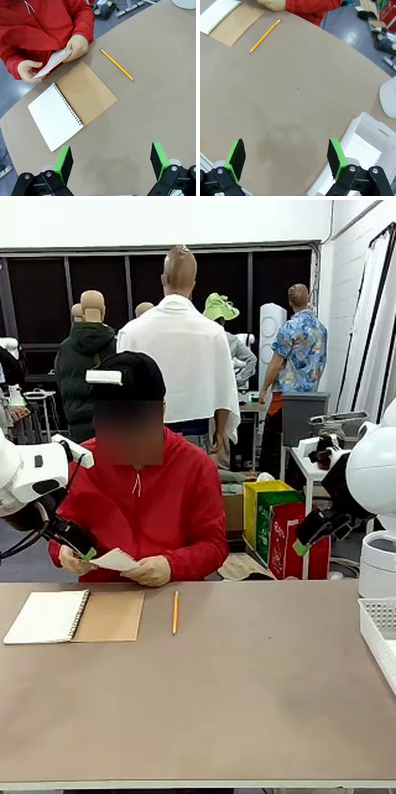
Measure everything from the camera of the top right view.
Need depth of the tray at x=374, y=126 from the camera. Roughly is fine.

15 in.

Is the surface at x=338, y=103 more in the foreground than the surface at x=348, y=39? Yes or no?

Yes.

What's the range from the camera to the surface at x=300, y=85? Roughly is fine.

18 in.

